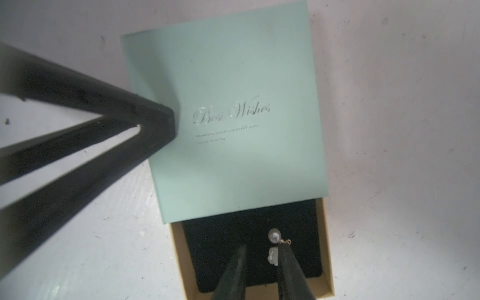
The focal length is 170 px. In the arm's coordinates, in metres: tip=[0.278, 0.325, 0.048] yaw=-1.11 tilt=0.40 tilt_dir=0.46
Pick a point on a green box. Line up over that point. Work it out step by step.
Green box: pixel (234, 155)
Spot straight below the gripper: (249, 220)
Gap right in the image: about -0.010 m
Gap up in the image: about 0.049 m
Image right, in the arm's axes = (cos(yaw), sin(yaw)) = (cos(-1.11), sin(-1.11)) = (0.445, -0.896)
Image up, in the arm's axes = (-sin(yaw), cos(yaw)) = (0.896, 0.445)
Move = gap right * image right + gap up * image up = -0.010 * (0.445, -0.896) + 0.049 * (0.896, 0.445) = (0.039, 0.031) m
New position = tip + move = (0.278, 0.325) + (0.039, 0.031) = (0.317, 0.356) m
Distance to move = sqrt(0.039^2 + 0.031^2) = 0.050 m
Already lined up (within 0.02 m)? 0.050 >= 0.02, so no
